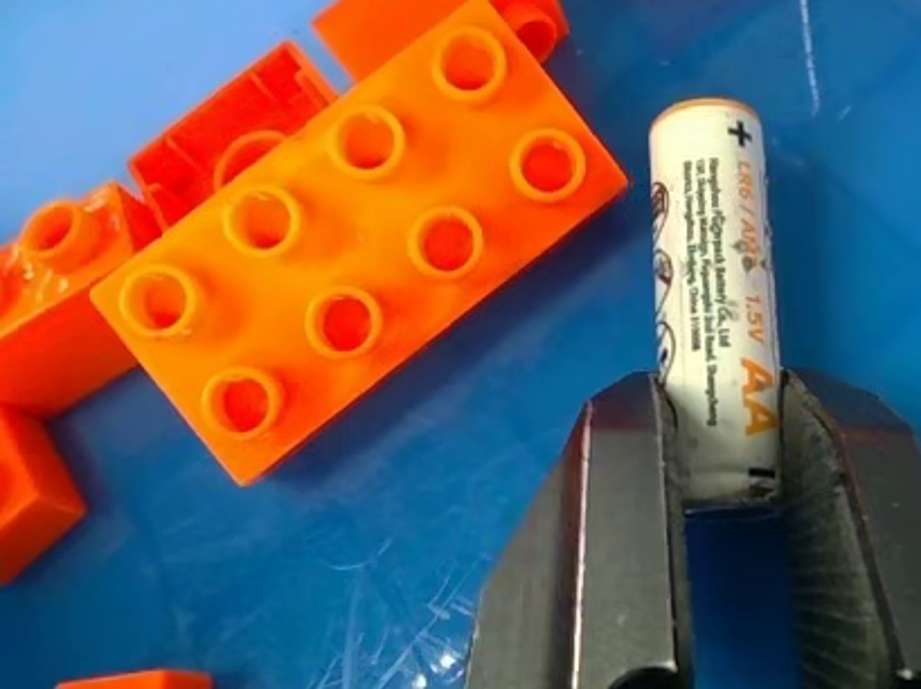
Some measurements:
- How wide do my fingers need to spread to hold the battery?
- 1.3 centimetres
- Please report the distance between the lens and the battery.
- 9.7 centimetres
